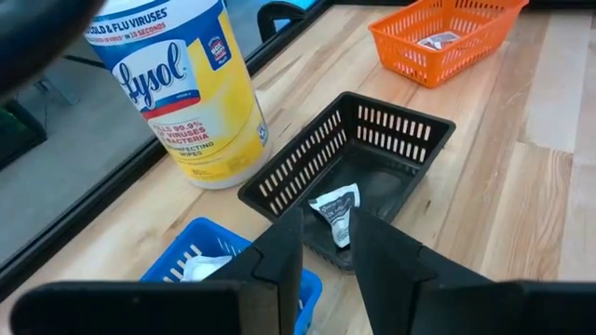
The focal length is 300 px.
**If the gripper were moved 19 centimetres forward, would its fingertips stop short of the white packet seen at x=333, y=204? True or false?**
False.

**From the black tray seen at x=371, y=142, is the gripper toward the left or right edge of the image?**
left

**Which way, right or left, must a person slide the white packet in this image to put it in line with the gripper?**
left

